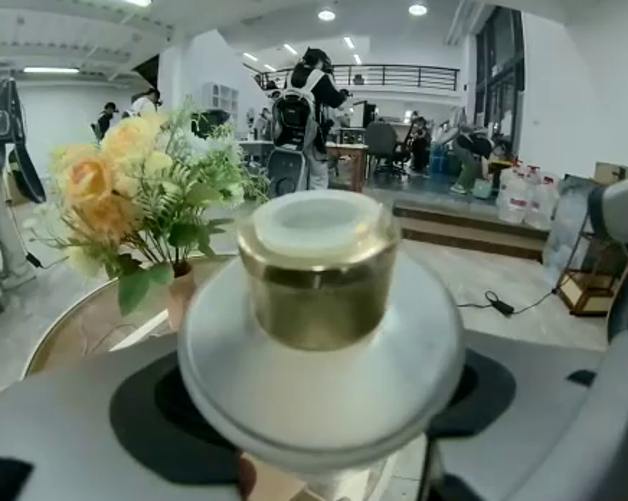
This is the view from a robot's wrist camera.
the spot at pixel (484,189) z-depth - 89.8 in
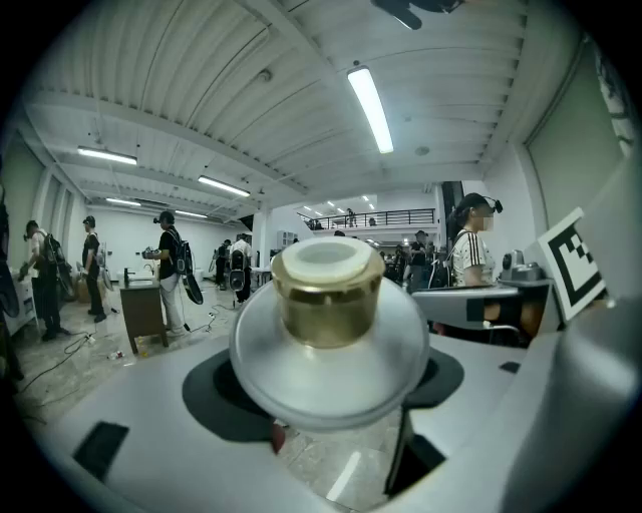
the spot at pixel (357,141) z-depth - 76.0 in
